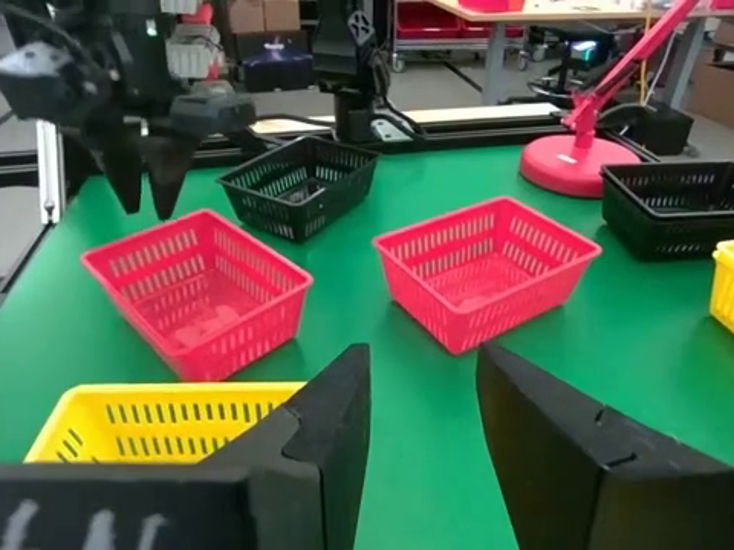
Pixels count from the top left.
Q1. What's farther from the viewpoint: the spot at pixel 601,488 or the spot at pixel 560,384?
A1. the spot at pixel 560,384

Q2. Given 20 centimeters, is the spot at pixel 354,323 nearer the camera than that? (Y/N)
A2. N

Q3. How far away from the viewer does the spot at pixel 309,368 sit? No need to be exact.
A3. approximately 36 centimeters

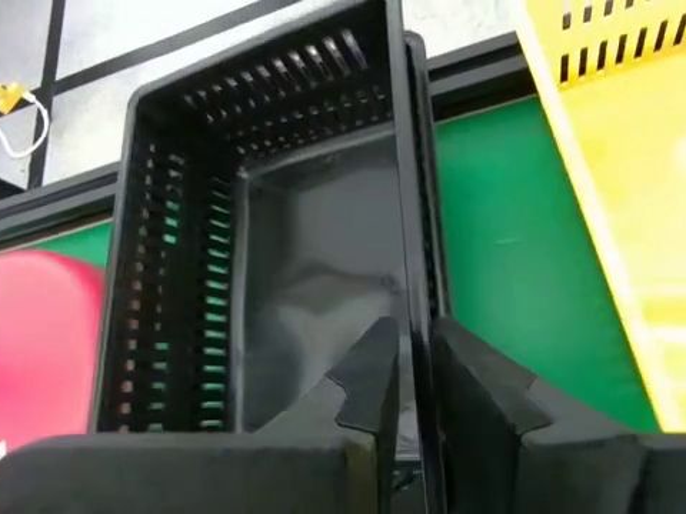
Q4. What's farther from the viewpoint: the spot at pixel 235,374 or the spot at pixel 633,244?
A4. the spot at pixel 235,374

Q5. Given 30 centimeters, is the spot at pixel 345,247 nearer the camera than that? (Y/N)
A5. Y

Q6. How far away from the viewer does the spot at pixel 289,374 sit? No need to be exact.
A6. approximately 18 centimeters

